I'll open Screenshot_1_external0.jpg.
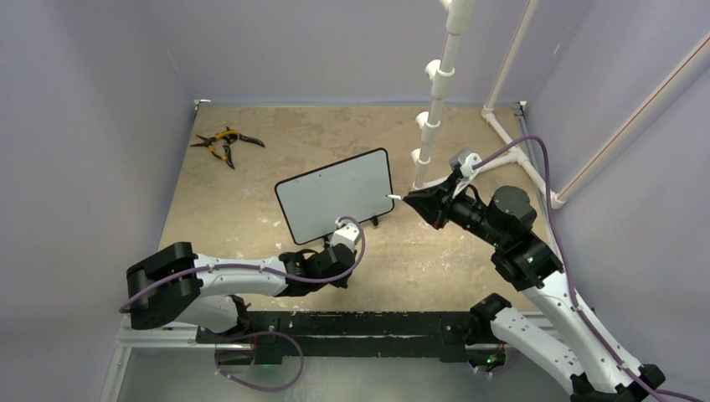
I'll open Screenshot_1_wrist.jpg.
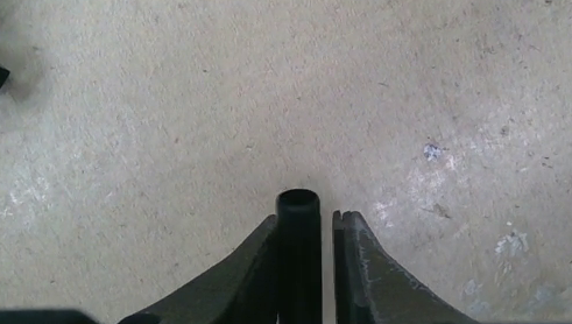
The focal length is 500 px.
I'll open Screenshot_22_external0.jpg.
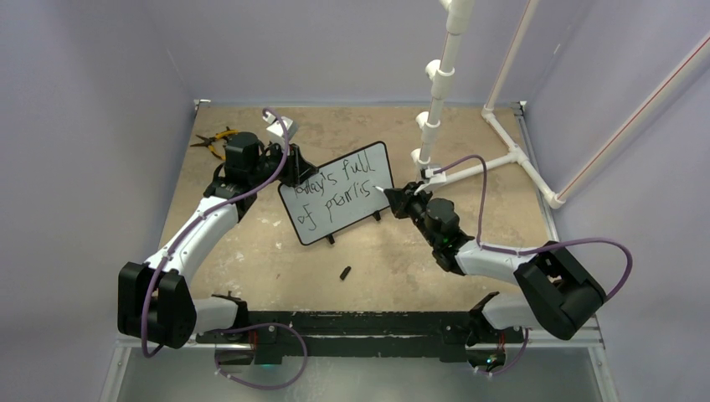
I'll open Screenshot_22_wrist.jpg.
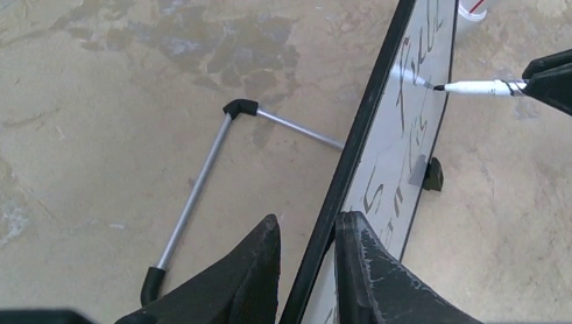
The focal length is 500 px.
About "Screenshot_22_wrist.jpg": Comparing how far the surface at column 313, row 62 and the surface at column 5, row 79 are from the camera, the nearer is the surface at column 5, row 79.
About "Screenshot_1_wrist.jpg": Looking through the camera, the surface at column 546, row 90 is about 163 mm away.
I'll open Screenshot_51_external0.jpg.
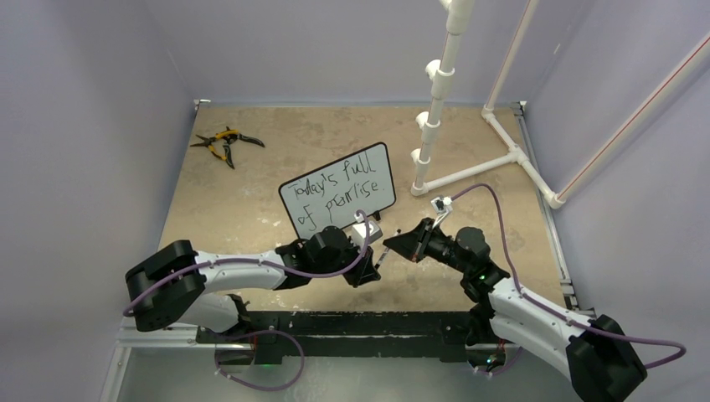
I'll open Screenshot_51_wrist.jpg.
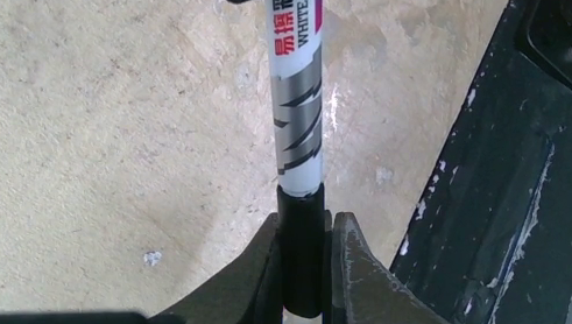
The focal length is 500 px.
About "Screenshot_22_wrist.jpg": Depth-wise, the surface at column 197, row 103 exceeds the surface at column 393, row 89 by 193 mm.
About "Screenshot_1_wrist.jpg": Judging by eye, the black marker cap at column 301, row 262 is 140 mm from the camera.
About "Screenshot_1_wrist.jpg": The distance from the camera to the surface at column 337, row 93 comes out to 160 mm.
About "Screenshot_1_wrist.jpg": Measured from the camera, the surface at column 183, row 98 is 158 mm away.
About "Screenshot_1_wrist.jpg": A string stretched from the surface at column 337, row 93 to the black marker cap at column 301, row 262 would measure 55 mm.
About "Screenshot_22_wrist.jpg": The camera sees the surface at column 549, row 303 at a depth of 382 mm.
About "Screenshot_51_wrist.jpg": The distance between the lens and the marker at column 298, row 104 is 93 mm.
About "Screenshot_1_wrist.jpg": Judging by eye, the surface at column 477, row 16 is 159 mm from the camera.
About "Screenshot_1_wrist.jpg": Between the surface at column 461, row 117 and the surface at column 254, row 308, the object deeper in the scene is the surface at column 461, row 117.
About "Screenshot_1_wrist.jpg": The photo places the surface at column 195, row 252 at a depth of 165 mm.
